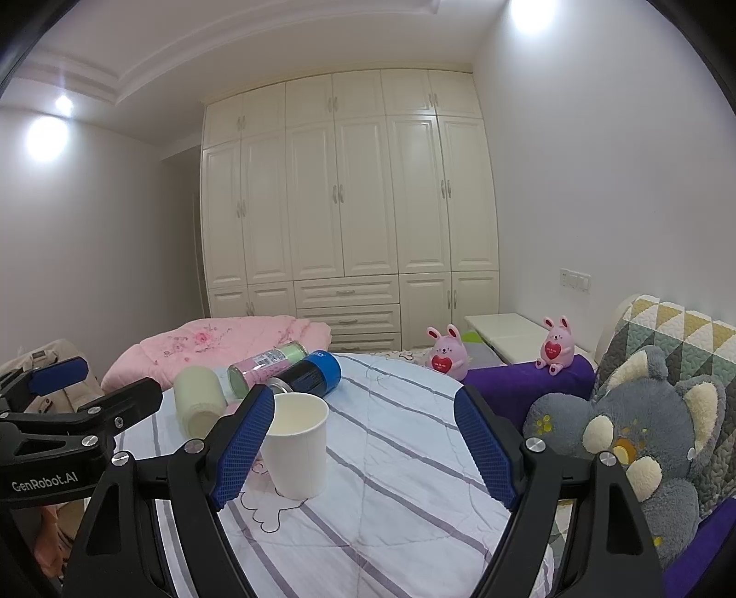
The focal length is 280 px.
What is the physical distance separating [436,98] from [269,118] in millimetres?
1337

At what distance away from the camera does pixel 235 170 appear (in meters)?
1.912

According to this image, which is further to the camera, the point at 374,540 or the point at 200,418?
the point at 200,418

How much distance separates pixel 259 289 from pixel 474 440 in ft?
7.278

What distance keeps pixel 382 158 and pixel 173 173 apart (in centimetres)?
262.6

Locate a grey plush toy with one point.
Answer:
(644, 437)

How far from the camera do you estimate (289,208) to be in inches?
77.65

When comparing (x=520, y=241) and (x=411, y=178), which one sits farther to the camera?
(x=411, y=178)

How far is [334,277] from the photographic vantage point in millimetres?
2077

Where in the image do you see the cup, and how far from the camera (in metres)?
(297, 444), 0.198 metres

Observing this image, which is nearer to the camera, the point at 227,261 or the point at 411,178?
the point at 411,178

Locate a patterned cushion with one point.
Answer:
[681, 331]

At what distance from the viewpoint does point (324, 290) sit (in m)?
2.101

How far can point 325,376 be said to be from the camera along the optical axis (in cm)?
40.1

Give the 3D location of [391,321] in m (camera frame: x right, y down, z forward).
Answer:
(0.214, 0.048, 2.124)

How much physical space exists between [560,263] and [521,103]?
0.993 metres

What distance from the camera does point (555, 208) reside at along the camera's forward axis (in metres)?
1.122

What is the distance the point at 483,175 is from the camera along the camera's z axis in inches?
71.94

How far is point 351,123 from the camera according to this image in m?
1.789

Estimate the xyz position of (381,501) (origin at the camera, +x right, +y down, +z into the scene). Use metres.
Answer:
(0.017, 0.164, 0.212)
